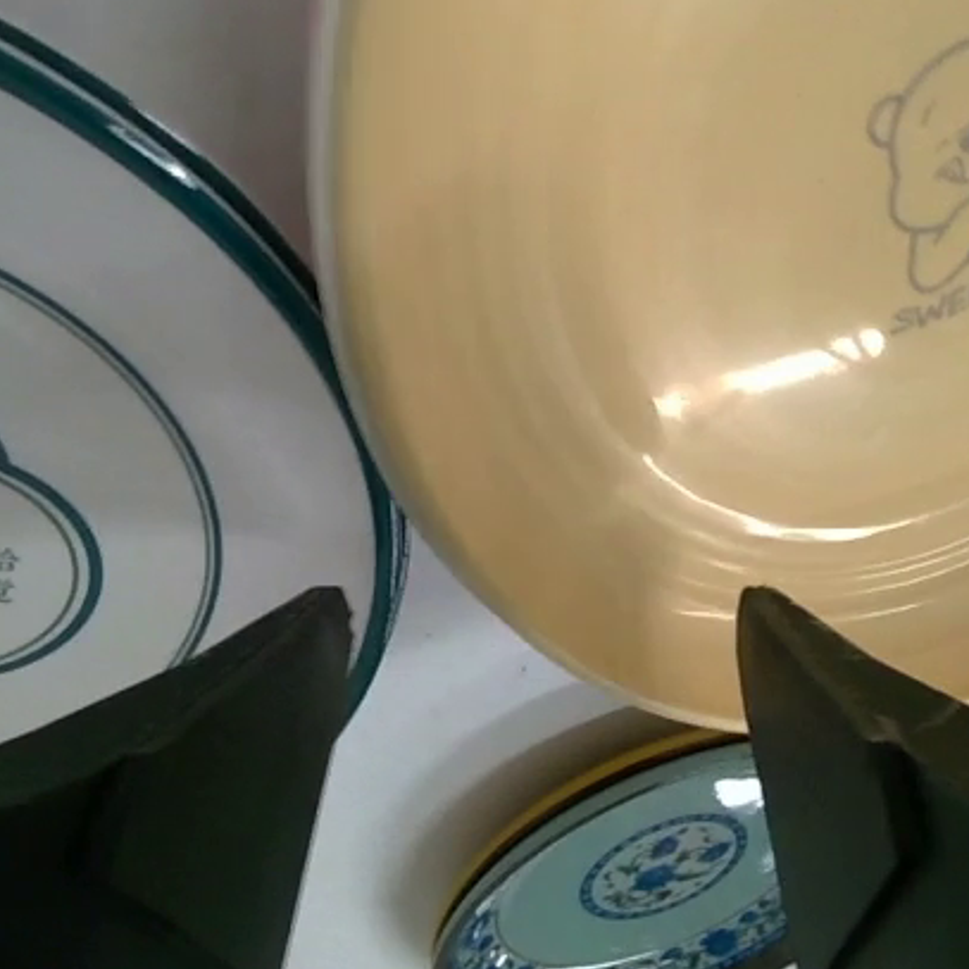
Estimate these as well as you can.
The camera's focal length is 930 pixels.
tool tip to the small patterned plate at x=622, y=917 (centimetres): 18.3
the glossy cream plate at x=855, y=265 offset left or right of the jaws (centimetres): right: 5.2
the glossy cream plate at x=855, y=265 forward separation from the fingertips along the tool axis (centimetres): 4.3
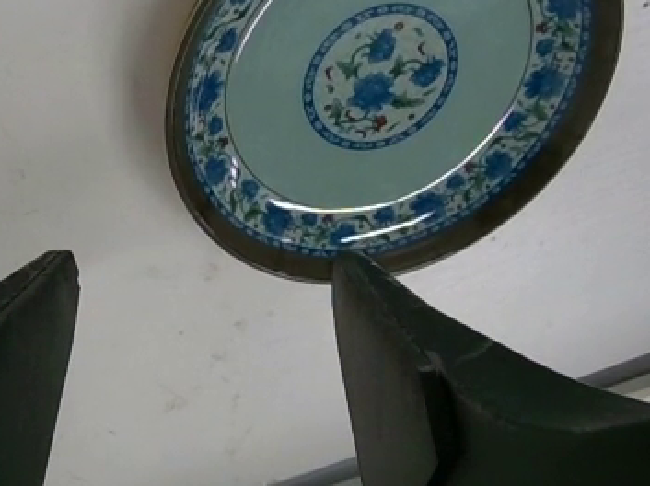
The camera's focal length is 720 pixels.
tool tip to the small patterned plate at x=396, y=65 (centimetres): 11.8
